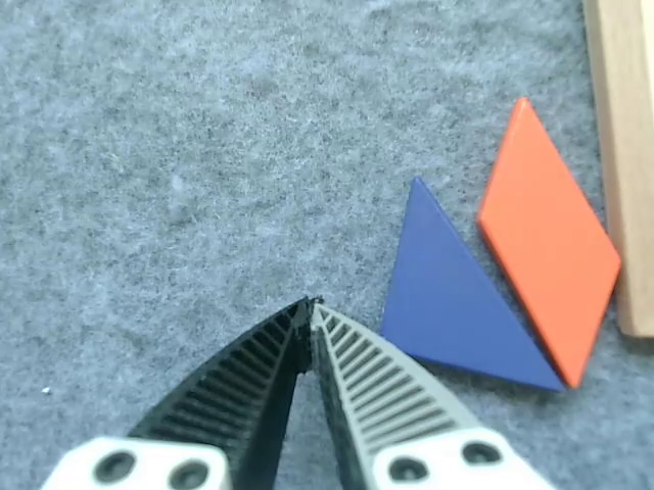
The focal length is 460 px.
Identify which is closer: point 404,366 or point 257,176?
point 404,366

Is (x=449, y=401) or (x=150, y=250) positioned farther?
(x=150, y=250)

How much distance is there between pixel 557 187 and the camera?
0.378 feet

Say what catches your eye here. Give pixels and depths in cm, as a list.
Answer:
- dark blue triangle (450, 300): 11.7 cm
- orange parallelogram (547, 235): 11.5 cm

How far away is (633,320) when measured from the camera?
4.50 inches

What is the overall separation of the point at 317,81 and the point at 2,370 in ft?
0.43

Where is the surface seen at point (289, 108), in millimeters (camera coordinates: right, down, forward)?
(-11, -40, 136)

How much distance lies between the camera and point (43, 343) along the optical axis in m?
0.14

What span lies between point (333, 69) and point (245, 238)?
0.06 metres

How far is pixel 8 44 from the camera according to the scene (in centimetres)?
15.1

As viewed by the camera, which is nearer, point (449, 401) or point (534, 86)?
point (449, 401)

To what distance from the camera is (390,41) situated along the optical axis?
13.2 centimetres

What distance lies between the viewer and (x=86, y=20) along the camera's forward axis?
0.482 feet

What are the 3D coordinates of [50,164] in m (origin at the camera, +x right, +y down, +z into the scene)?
(-0.087, -0.025, 0.146)

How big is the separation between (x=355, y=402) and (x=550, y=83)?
9.9 centimetres

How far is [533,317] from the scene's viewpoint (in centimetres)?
11.4

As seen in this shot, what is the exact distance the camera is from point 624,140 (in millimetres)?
115

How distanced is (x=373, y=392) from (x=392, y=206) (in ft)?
0.19
